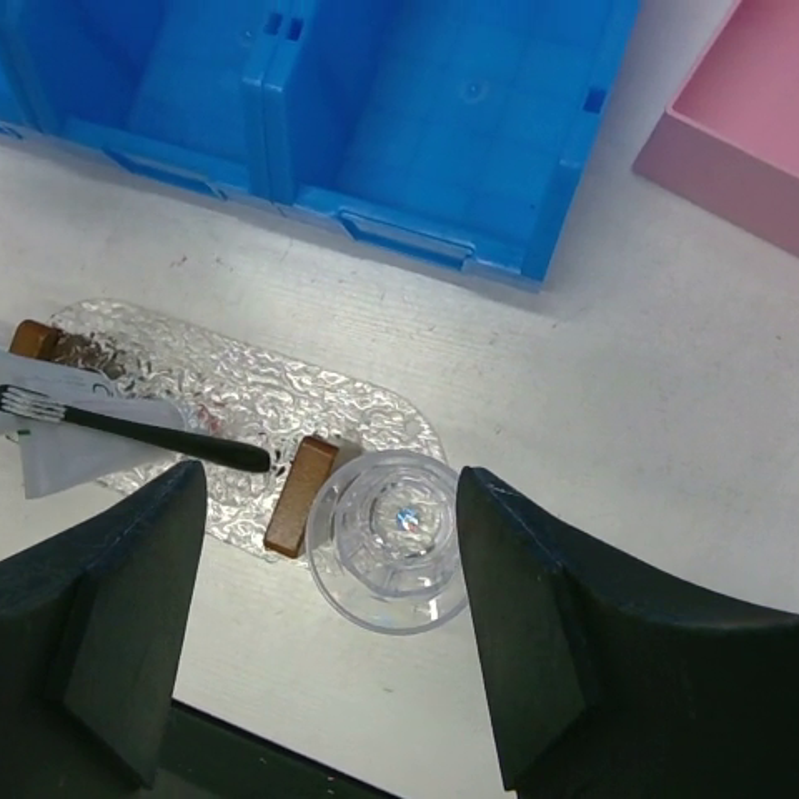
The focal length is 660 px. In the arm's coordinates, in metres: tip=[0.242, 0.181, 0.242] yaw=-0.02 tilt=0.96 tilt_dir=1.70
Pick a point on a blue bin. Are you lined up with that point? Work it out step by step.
Blue bin: at (423, 129)
Where the gripper would land if lowered vertically: (403, 463)
Offset right in the image ≈ 0.005 m
Offset up in the image ≈ 0.201 m
Image right, in the arm's axes = (cos(yaw), sin(yaw)) = (cos(-0.02), sin(-0.02)) = (1.000, -0.020)
Image up, in the arm's axes = (-sin(yaw), cos(yaw)) = (0.020, 1.000)
Move = offset right × image right + offset up × image up = 0.005 × (1.000, -0.020) + 0.201 × (0.020, 1.000) = (0.009, 0.201) m
Goal = tip + move = (0.242, 0.181) + (0.009, 0.201) = (0.251, 0.382) m
Length of the move = √(0.009² + 0.201²) = 0.201 m
Lined up (within 0.02 m)? 0.201 ≥ 0.02, so no
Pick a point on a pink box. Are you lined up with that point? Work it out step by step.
Pink box: at (789, 104)
Where the gripper would land if lowered vertically: (403, 463)
Offset right in the image ≈ 0.207 m
Offset up in the image ≈ 0.198 m
Image right, in the arm's axes = (cos(yaw), sin(yaw)) = (cos(-0.02), sin(-0.02)) = (1.000, -0.020)
Image up, in the arm's axes = (-sin(yaw), cos(yaw)) = (0.020, 1.000)
Move = offset right × image right + offset up × image up = 0.207 × (1.000, -0.020) + 0.198 × (0.020, 1.000) = (0.211, 0.194) m
Goal = tip + move = (0.242, 0.181) + (0.211, 0.194) = (0.453, 0.375) m
Length of the move = √(0.211² + 0.194²) = 0.287 m
Lined up (within 0.02 m)? 0.287 ≥ 0.02, so no
